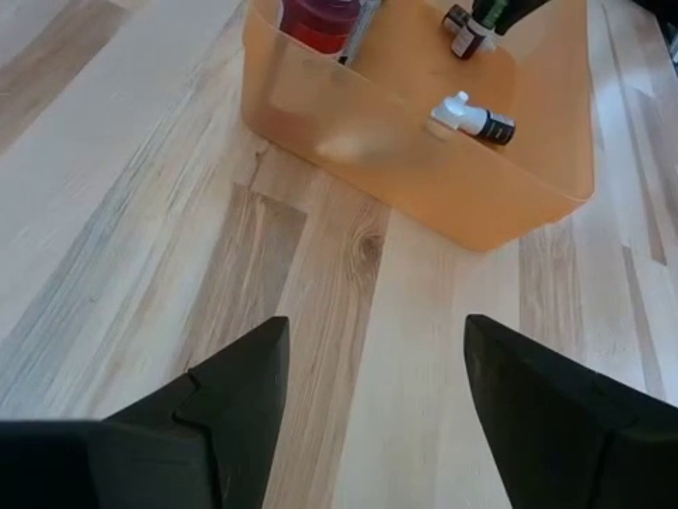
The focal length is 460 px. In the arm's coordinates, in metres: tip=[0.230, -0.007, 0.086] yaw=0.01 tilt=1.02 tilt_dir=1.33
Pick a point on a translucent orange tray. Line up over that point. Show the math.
Translucent orange tray: at (341, 113)
Spot straight below the gripper: (277, 434)
Offset right in the picture ≈ 0.005 m
Offset up in the picture ≈ 0.132 m
Picture right, in the arm's axes = (cos(yaw), sin(yaw)) = (cos(0.01), sin(0.01)) = (1.000, 0.010)
Picture up, in the arm's axes = (-sin(yaw), cos(yaw)) = (-0.010, 1.000)
Move = offset right × picture right + offset up × picture up = 0.005 × (1.000, 0.010) + 0.132 × (-0.010, 1.000) = (0.004, 0.132) m
New position = tip + move = (0.230, -0.007) + (0.004, 0.132) = (0.234, 0.125) m
Distance to move = √(0.004² + 0.132²) = 0.132 m
Lined up already (within 0.02 m)? 0.132 ≥ 0.02, so no
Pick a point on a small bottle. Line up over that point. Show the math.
Small bottle: at (485, 125)
Spot straight below the gripper: (277, 434)
Offset right in the picture ≈ 0.119 m
Offset up in the picture ≈ 0.204 m
Picture right, in the arm's axes = (cos(yaw), sin(yaw)) = (cos(0.01), sin(0.01)) = (1.000, 0.010)
Picture up, in the arm's axes = (-sin(yaw), cos(yaw)) = (-0.010, 1.000)
Move = offset right × picture right + offset up × picture up = 0.119 × (1.000, 0.010) + 0.204 × (-0.010, 1.000) = (0.117, 0.205) m
New position = tip + move = (0.230, -0.007) + (0.117, 0.205) = (0.347, 0.198) m
Distance to move = √(0.117² + 0.205²) = 0.236 m
Lined up already (within 0.02 m)? 0.236 ≥ 0.02, so no
